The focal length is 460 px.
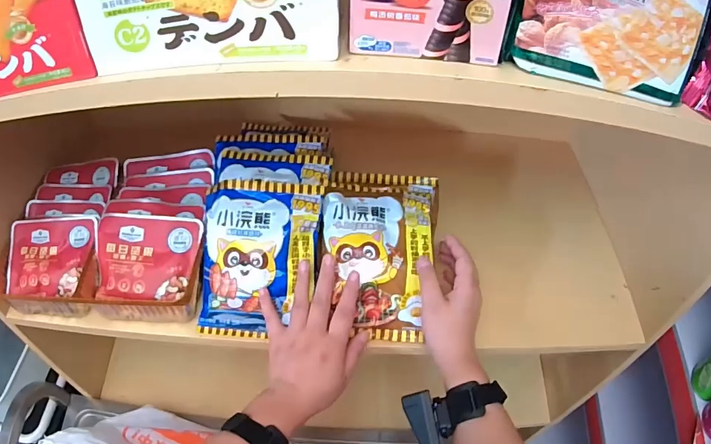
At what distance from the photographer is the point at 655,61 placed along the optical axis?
22.4 centimetres

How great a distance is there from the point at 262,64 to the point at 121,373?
2.327ft

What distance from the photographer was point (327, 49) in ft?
0.777

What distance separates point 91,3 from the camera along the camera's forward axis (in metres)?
0.200

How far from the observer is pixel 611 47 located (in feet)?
0.735

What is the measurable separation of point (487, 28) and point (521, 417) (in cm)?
71.9

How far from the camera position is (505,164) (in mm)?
681

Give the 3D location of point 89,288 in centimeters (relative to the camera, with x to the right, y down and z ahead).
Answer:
(-29.9, 7.1, 44.9)

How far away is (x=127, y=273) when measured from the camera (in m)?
0.465

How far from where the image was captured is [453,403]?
0.404 metres

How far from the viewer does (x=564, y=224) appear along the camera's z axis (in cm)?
60.4

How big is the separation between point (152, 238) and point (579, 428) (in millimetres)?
953

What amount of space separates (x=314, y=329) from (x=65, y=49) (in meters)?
0.329

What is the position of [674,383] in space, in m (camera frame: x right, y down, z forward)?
(0.538, 0.251, 0.589)

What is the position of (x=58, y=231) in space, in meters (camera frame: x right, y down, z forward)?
(-0.368, 0.005, 0.482)

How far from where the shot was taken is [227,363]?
0.708 metres
